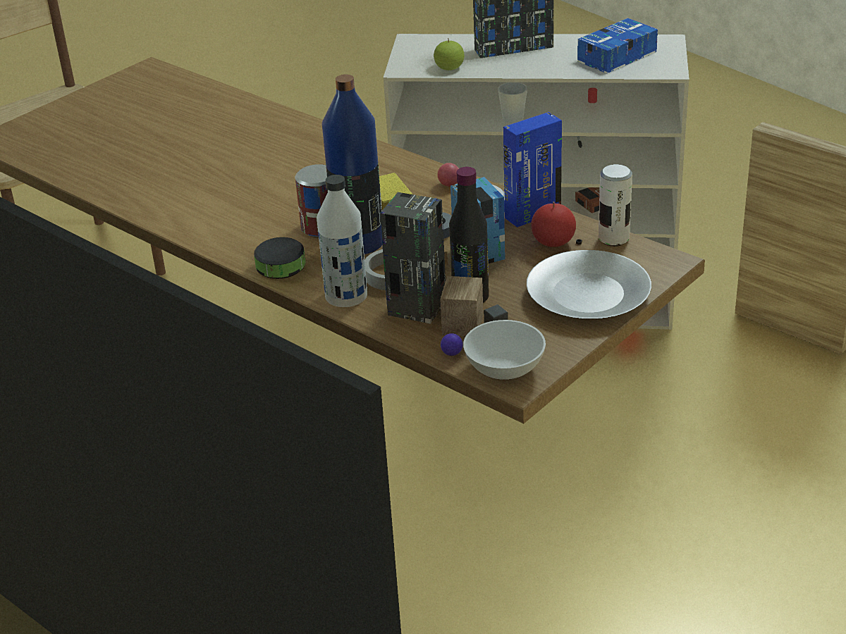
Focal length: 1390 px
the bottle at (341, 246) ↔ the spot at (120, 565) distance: 0.7 metres
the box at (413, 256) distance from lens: 2.1 metres
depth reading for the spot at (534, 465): 3.2 metres
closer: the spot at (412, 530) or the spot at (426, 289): The spot at (426, 289)
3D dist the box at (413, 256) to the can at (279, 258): 0.3 metres
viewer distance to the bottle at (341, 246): 2.2 metres
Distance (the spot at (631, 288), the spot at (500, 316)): 0.2 metres
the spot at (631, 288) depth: 2.2 metres
